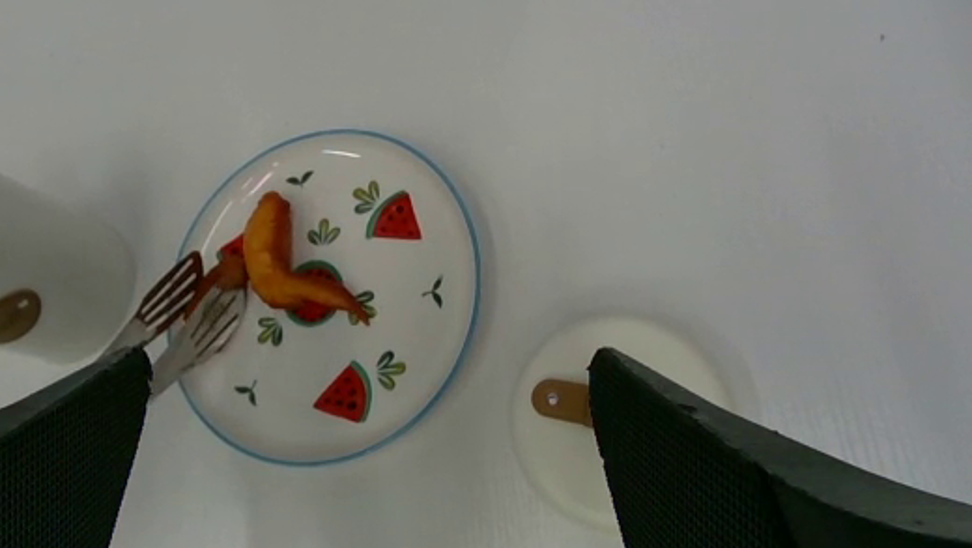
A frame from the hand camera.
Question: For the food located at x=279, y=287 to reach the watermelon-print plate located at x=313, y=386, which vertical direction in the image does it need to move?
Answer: down

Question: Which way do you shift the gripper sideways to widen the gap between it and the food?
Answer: right

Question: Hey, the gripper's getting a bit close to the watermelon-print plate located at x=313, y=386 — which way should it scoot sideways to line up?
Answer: left

